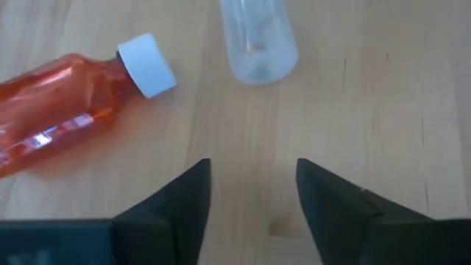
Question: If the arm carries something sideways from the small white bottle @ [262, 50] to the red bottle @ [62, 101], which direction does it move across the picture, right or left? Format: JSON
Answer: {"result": "left"}

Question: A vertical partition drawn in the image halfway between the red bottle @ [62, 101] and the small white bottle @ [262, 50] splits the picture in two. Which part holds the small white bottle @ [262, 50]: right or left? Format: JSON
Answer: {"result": "right"}

